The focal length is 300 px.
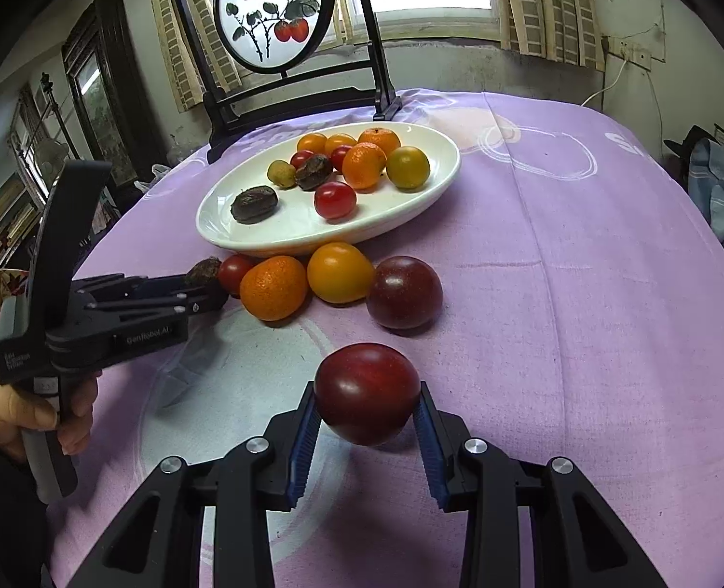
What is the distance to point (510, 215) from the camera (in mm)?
213

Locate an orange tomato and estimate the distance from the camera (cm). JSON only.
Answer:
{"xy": [340, 272], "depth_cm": 17.0}

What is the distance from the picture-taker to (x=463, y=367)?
0.143 meters

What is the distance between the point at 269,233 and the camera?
24.5 cm

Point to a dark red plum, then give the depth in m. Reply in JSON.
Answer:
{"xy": [367, 394], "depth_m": 0.097}

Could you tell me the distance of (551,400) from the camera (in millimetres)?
118

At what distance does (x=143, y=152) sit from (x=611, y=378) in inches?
71.76

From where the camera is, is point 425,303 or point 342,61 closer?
point 425,303

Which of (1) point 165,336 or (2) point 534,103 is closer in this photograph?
(1) point 165,336

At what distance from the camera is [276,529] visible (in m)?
0.103

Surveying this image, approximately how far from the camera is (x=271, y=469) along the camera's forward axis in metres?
0.067

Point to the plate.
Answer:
[288,231]

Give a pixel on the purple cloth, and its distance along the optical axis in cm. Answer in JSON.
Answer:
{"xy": [581, 275], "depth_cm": 16.1}

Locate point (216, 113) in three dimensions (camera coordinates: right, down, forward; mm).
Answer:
(-298, -377, 477)

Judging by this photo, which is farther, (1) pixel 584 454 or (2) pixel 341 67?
(2) pixel 341 67

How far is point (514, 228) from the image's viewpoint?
7.95 inches

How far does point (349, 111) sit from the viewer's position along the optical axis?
1.529ft

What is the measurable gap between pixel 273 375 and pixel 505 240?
0.593 feet

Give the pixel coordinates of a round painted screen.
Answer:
(269, 25)

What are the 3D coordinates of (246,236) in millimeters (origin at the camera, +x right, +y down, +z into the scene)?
(-103, -53, 250)

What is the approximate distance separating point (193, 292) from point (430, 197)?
17.6 cm

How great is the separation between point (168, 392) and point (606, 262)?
12.80 inches
